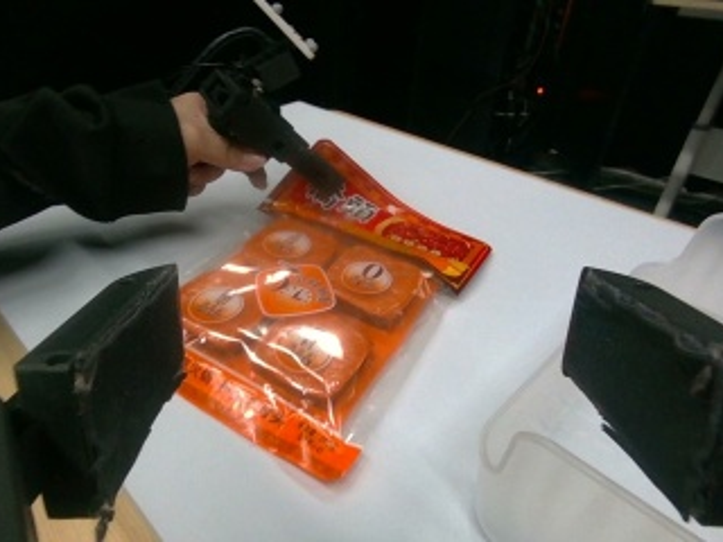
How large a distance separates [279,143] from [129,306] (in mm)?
327

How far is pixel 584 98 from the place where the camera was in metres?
2.106

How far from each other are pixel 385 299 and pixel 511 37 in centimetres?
158.4

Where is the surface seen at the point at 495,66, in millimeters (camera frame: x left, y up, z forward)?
(-433, 664, 1625)

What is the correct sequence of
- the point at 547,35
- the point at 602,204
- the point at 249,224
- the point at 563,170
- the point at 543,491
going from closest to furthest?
the point at 543,491, the point at 249,224, the point at 602,204, the point at 547,35, the point at 563,170

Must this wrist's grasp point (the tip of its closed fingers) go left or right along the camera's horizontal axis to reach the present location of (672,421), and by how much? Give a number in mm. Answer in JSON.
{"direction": "right", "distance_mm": 45}

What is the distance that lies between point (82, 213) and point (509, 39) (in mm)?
1607

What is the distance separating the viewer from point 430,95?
5.879 feet

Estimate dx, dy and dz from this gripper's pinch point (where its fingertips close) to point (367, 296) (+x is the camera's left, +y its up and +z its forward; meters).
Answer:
(-0.003, -0.011, 0.222)

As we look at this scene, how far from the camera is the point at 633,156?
213.8 cm

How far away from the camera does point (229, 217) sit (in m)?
0.456

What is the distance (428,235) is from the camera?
16.57 inches

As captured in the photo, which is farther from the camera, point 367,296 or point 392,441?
point 367,296

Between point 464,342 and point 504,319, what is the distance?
42 millimetres

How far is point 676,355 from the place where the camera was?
0.073m

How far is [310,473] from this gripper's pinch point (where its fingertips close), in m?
0.165

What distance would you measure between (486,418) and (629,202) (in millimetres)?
1979

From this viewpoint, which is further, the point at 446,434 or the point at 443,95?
the point at 443,95

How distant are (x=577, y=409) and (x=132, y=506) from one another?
0.247 m

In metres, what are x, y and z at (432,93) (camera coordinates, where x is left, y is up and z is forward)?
(-0.252, 0.635, 1.779)

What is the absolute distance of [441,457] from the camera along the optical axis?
261mm

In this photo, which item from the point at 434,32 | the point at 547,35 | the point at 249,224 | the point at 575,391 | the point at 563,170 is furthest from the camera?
the point at 563,170

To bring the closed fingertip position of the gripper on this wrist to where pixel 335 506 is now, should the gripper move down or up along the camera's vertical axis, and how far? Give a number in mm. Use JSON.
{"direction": "down", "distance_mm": 107}

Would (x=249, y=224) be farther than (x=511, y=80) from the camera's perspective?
No

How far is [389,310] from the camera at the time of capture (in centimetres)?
33.2

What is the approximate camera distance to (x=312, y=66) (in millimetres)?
1668

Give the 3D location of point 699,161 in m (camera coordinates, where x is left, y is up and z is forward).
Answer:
(-1.058, 0.345, 1.618)
